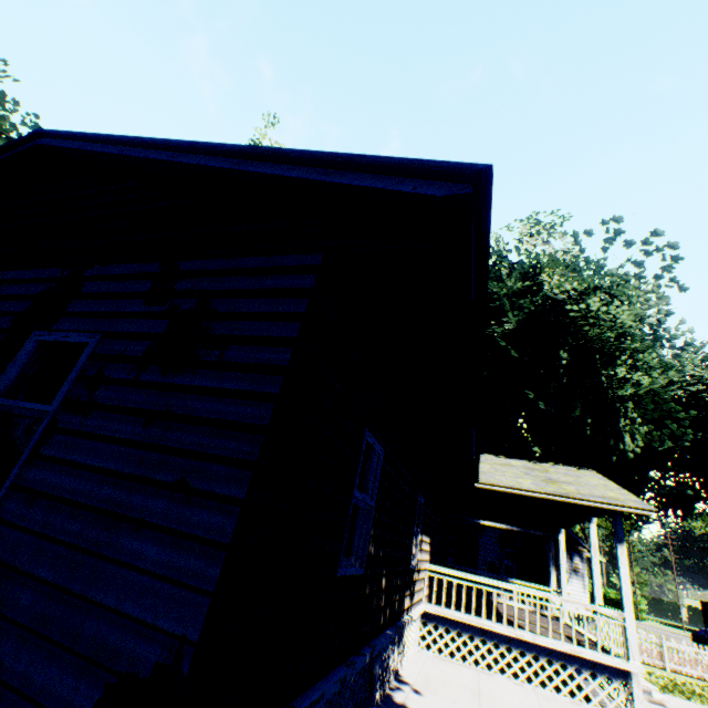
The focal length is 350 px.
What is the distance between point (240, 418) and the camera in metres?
2.47

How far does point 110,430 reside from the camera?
109 inches

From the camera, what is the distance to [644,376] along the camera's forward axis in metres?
13.5

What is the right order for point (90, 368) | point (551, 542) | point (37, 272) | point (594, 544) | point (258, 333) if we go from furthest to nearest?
point (551, 542) > point (594, 544) > point (37, 272) > point (90, 368) > point (258, 333)

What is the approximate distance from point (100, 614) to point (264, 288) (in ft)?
7.95

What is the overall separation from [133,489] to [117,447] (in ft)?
1.34

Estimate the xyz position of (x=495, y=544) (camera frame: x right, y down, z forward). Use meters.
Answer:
(8.78, 11.88, 22.03)

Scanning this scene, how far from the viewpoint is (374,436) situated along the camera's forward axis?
15.7 ft

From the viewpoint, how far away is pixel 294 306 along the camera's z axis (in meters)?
2.85

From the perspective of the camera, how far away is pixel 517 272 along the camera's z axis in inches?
741

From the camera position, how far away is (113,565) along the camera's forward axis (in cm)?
220

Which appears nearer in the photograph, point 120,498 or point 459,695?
point 120,498

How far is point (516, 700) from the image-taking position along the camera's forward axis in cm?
750

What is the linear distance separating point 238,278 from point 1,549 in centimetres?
262

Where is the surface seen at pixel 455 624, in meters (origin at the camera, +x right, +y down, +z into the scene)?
(2.71, 7.25, 9.49)

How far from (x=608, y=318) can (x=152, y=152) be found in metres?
16.8

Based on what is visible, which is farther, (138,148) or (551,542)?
(551,542)

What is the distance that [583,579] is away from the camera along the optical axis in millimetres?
24609

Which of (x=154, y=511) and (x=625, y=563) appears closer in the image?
(x=154, y=511)

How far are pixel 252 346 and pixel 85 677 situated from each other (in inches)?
83.1

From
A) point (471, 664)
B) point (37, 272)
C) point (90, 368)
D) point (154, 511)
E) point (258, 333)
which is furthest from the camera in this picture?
point (471, 664)

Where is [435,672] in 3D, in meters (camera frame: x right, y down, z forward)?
(1.86, 7.29, 8.12)

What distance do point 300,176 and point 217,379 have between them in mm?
1724
